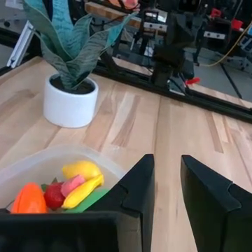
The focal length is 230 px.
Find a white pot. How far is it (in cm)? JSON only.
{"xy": [70, 102], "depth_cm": 40.8}
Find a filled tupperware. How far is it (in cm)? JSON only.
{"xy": [34, 183], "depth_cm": 28.2}
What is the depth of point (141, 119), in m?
0.541
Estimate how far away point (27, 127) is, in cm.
40.5
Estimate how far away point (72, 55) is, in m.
0.386
